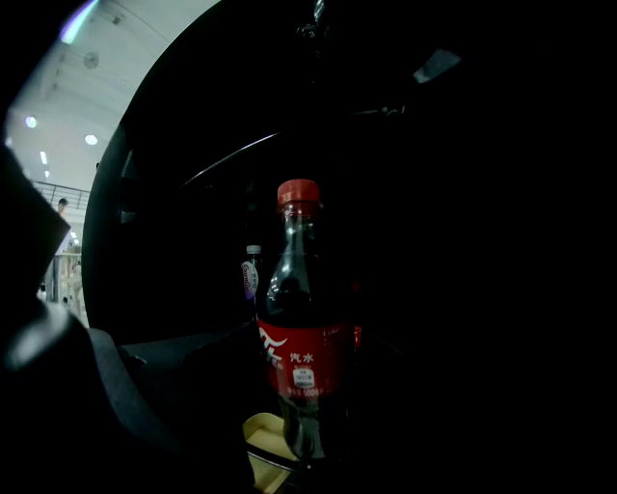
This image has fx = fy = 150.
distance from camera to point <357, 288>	202 millimeters
